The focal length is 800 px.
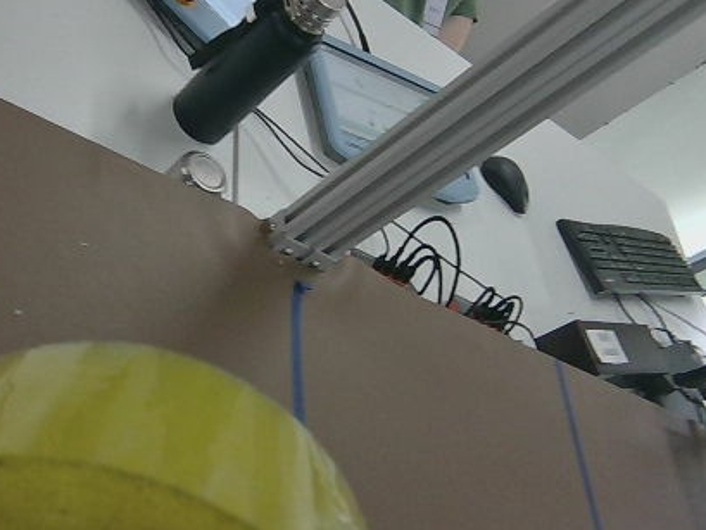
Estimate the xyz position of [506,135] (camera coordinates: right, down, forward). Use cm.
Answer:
(11.2, -9.5, 59.4)

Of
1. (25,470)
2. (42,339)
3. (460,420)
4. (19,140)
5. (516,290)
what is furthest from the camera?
(516,290)

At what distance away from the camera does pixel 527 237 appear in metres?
1.320

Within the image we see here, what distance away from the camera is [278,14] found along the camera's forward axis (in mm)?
760

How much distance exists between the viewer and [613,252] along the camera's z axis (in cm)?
147.7

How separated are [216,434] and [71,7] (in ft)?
2.650

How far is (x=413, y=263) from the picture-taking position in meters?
0.980

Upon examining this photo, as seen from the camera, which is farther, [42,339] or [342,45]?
[342,45]

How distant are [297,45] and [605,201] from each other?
102.3cm

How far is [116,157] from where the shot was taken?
0.629 m

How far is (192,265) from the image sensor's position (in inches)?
25.09

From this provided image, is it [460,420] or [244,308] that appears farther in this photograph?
[460,420]

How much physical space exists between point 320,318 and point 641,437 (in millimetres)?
523

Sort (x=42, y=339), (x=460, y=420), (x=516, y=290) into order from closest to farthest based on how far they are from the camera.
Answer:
(x=42, y=339) → (x=460, y=420) → (x=516, y=290)

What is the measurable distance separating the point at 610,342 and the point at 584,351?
2.70 inches

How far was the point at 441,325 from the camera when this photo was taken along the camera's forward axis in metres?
0.848

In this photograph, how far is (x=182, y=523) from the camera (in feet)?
0.343

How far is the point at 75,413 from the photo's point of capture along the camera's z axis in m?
0.114

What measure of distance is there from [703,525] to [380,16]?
0.870 metres

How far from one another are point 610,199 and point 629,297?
10.62 inches

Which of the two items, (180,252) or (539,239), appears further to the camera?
(539,239)

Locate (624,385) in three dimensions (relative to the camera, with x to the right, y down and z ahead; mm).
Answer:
(390, 174, 1213)

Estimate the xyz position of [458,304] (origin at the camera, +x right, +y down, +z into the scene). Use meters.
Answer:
(0.133, 0.050, 1.045)
